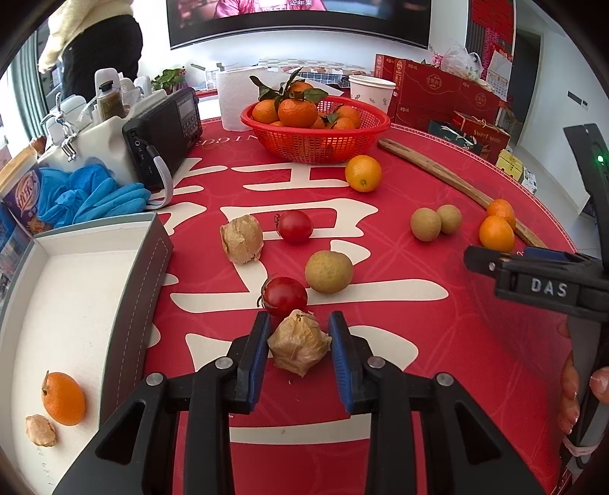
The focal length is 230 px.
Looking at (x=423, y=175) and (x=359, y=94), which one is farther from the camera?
(x=359, y=94)

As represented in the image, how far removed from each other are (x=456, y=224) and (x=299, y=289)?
13.7cm

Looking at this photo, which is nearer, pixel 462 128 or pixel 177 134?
pixel 177 134

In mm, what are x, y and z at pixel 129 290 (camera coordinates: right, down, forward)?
(-89, 16, 100)

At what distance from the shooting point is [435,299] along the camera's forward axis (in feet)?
0.44

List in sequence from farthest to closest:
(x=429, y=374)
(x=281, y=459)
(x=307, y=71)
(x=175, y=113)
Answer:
(x=307, y=71), (x=175, y=113), (x=429, y=374), (x=281, y=459)

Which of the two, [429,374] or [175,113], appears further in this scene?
[175,113]

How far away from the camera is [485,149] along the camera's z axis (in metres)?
1.01

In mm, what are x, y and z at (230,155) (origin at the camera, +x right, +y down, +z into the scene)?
(-82, -127, 254)

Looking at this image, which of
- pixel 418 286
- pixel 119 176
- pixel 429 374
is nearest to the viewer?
pixel 429 374

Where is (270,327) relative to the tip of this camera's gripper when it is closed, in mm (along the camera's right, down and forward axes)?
(-13, -3, -24)

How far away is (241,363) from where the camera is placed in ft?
0.25

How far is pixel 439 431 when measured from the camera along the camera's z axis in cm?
4.4

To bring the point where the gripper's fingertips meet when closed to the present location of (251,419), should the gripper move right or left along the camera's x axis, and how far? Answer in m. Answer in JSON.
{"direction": "left", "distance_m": 0.023}

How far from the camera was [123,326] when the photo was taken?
0.09m

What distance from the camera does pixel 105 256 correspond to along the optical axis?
15.2cm

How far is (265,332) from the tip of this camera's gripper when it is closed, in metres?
0.04

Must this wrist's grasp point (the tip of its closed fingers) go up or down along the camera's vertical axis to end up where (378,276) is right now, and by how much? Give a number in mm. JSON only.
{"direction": "up", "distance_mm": 24}

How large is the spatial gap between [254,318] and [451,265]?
146 mm

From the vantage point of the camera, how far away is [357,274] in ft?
0.48

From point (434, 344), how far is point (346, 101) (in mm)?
309

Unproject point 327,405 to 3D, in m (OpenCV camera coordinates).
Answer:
(0.014, 0.072, 0.099)

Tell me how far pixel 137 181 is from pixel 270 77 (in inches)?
8.98

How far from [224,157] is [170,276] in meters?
0.17

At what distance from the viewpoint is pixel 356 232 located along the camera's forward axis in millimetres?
171

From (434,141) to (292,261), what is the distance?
1.117 feet

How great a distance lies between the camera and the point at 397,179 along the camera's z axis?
0.22m
